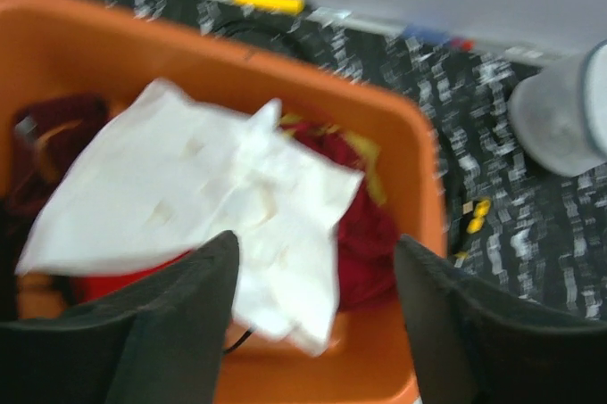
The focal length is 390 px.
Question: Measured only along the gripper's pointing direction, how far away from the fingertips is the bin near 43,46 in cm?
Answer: Roughly 18.4 cm.

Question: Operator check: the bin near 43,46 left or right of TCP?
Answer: Left.

